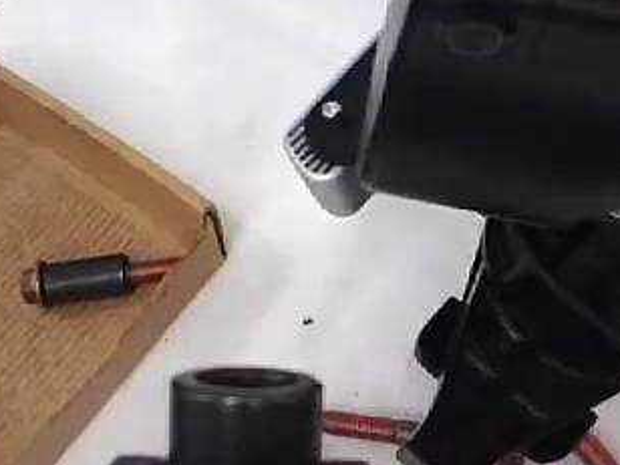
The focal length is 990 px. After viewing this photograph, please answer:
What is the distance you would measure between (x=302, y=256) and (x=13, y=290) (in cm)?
12.7

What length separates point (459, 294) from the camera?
39.7 centimetres

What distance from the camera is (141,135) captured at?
450 mm

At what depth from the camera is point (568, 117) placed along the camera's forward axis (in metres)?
0.18

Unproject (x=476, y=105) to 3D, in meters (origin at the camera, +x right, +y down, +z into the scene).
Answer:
(0.029, -0.022, 0.176)

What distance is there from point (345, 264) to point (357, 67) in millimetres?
143

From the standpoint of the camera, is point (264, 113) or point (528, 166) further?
point (264, 113)

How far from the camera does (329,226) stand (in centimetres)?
41.8

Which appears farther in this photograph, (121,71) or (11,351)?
(121,71)

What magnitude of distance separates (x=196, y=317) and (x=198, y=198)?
0.173 ft

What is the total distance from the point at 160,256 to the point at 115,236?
2.4 cm

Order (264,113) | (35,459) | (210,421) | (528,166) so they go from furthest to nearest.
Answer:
(264,113)
(35,459)
(528,166)
(210,421)

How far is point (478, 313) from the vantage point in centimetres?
27.9

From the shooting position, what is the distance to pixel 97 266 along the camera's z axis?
1.323ft

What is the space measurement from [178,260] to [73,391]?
7.5 centimetres

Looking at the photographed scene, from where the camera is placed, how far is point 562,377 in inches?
10.61

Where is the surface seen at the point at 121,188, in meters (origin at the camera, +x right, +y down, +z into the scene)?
(-0.082, -0.019, 0.426)

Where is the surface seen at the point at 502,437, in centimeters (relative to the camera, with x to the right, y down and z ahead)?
(5.4, 5.8, 28.7)

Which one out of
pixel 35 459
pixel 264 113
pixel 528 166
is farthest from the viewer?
pixel 264 113

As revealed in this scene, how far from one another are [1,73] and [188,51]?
89 mm

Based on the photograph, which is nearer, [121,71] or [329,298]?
[329,298]

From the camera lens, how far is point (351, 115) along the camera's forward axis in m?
0.27

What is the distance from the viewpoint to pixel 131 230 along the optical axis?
1.401ft
